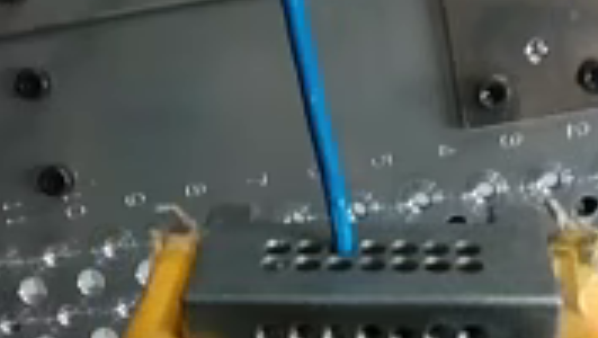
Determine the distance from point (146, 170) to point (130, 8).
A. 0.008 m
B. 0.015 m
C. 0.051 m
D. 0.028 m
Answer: C.
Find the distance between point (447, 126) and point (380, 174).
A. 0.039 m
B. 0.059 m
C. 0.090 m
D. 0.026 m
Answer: D.
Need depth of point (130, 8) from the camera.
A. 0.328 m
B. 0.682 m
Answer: A.
